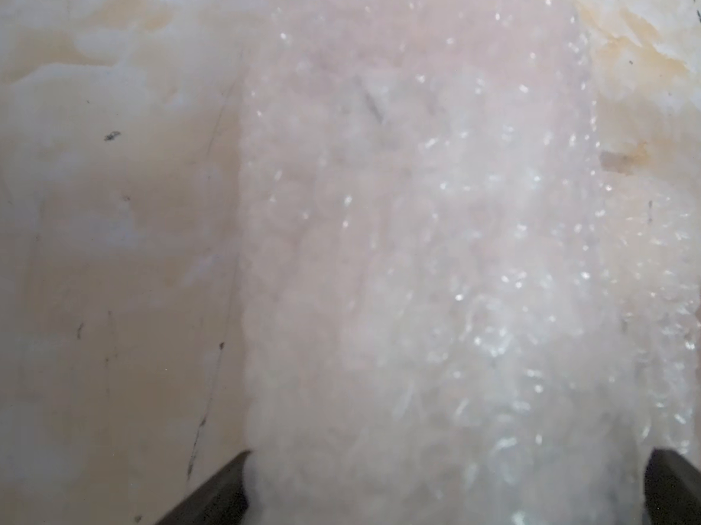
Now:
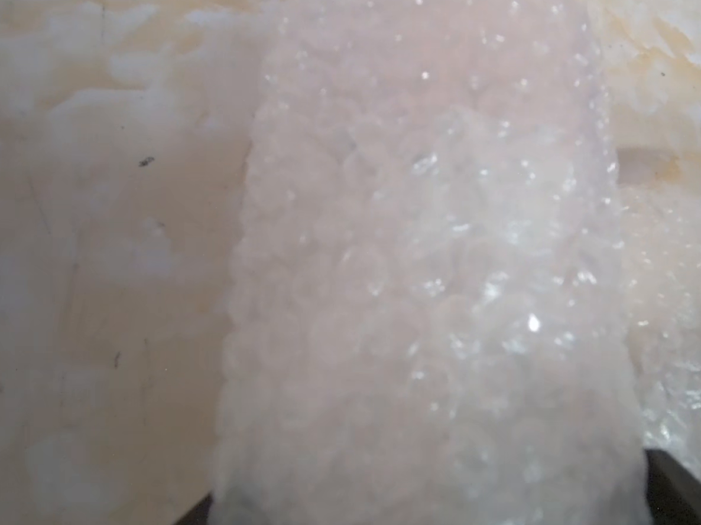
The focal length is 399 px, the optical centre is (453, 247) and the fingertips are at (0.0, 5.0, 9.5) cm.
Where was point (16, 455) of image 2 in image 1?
out of view
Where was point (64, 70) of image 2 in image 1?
[27, 44]
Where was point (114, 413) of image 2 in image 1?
[78, 384]
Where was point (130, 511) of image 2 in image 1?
[93, 483]
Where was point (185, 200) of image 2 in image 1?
[151, 174]
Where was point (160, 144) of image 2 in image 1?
[127, 119]
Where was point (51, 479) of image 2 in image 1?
[11, 450]
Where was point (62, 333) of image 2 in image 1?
[23, 304]
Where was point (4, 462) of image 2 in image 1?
out of view
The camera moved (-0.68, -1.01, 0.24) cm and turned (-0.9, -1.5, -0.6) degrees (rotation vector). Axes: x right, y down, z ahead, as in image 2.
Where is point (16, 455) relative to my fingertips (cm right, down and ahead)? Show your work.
Match in image 1: out of view, so can't triangulate
Estimated depth: about 9.9 cm
Right of the camera: about -10.9 cm
Down from the camera: about 4.9 cm
From the fingertips = (right, down, depth) - fingertips = (-10.9, 4.9, 9.9) - (0.0, 5.0, 9.5) = (-10.9, -0.1, 0.4) cm
Between the fingers? no
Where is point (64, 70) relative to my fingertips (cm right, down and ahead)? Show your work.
Match in image 1: (27, 44)
Lens distortion: small
Corrected for the turn = (27, 44) rotated by (0.9, 1.5, 0.6) degrees = (48, 37)
Disparity in y = 37 - 70 = -33 px
Pixels from centre = 37 - 247 = -210 px
Depth = (focal length * move down - pixels from centre * move ahead) / disparity = (399 * (-1.01) - (-210) * 0.24) / (-33) = (-402.99 - (-50.4)) / (-33) = -352.59 / (-33) = 10.7 cm
Right of the camera: about -10.5 cm
Down from the camera: about -4.5 cm
From the fingertips = (right, down, depth) - fingertips = (-10.5, -4.5, 10.7) - (0.0, 5.0, 9.5) = (-10.5, -9.5, 1.2) cm
Between the fingers? no
